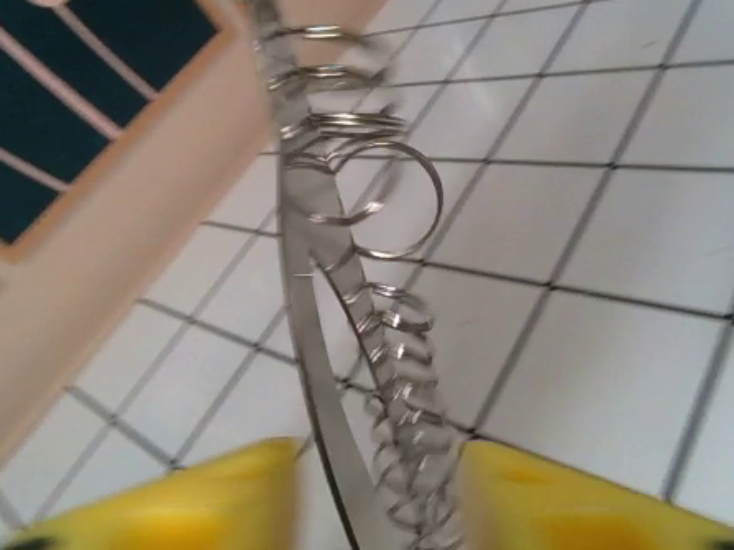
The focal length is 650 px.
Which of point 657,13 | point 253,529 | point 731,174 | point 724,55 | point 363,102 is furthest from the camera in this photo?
point 363,102

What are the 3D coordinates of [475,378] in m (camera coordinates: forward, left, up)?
(0.372, -0.061, -0.058)

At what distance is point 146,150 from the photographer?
0.648 m

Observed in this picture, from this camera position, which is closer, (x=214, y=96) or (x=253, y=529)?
(x=253, y=529)

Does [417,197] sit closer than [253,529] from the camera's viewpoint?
No

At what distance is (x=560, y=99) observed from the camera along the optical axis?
1.612 feet

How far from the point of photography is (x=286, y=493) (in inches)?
3.24

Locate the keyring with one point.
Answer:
[321, 330]

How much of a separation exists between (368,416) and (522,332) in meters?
0.104

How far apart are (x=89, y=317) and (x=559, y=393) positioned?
0.475 meters

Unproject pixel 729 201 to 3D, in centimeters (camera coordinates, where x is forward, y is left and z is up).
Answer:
(35.6, -20.2, 4.1)

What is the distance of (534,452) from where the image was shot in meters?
0.327

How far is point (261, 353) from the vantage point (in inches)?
19.03

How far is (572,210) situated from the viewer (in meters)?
0.413

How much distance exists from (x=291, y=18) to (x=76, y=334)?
41.7cm

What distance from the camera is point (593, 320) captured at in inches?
13.97

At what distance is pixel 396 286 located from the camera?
0.454m

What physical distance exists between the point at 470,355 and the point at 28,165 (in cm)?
43.7
